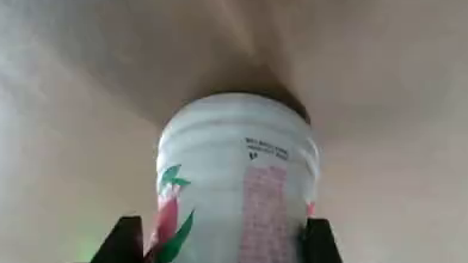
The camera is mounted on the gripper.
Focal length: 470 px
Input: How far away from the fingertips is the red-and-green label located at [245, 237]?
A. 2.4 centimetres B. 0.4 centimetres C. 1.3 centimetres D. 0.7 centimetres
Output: A. 2.4 centimetres
